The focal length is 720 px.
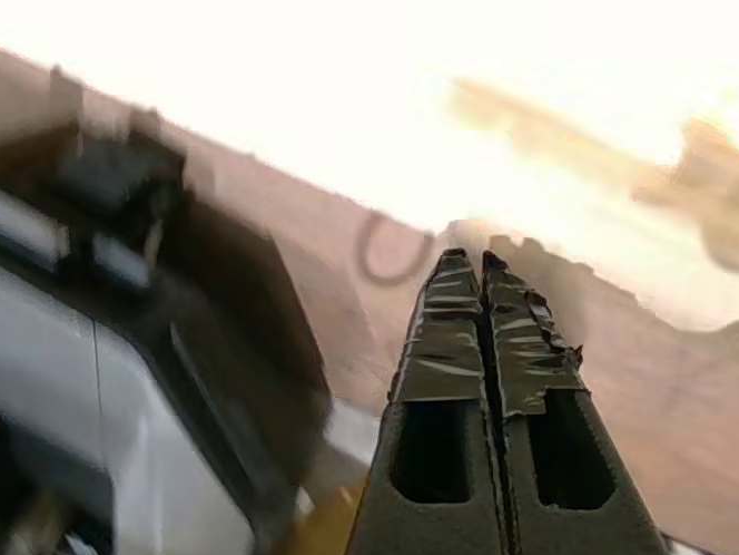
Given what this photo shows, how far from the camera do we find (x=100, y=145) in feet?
1.919

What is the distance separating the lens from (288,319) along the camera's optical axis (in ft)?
2.217

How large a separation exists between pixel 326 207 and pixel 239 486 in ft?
0.845

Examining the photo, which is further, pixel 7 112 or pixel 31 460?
pixel 7 112

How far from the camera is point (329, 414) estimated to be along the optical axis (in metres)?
0.710

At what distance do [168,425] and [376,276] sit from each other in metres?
0.261

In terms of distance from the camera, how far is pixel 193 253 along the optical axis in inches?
26.53

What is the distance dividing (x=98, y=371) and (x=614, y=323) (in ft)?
1.331

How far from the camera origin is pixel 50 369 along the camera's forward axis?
42.6 centimetres

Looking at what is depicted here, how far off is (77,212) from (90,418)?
0.147 meters

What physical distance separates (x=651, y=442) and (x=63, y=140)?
56.3 cm

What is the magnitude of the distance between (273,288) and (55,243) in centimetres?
24.4

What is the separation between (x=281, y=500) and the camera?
489 mm

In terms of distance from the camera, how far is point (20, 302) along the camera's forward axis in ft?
1.341

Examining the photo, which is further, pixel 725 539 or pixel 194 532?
pixel 725 539

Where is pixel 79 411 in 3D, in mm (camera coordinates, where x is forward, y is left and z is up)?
(434, 172, -80)

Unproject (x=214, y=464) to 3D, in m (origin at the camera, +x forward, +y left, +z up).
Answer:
(0.437, 0.093, -0.113)

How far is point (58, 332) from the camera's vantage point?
412 mm

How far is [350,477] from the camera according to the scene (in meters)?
0.737

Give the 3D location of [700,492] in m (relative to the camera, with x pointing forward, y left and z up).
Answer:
(0.641, -0.308, -0.199)

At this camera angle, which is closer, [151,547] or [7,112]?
[151,547]
